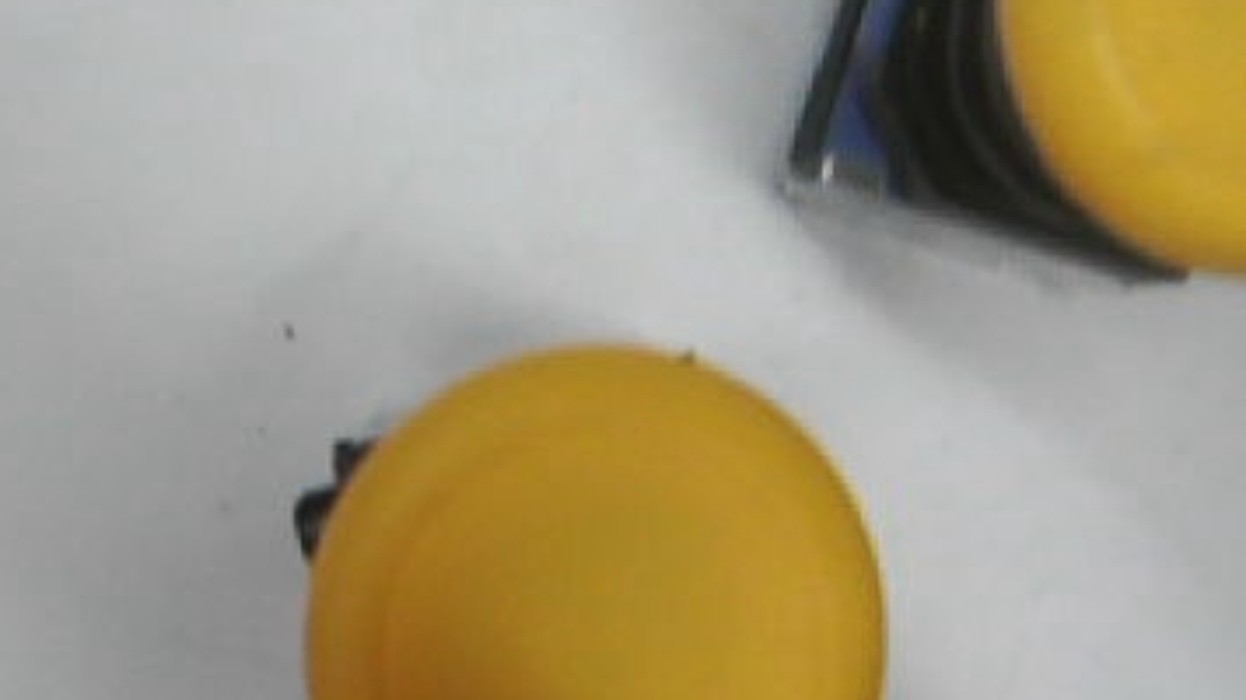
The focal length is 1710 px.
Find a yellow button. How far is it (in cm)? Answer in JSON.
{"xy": [596, 617], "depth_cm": 10.9}
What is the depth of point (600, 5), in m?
0.18
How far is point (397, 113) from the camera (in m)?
0.18
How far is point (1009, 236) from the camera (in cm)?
16.2
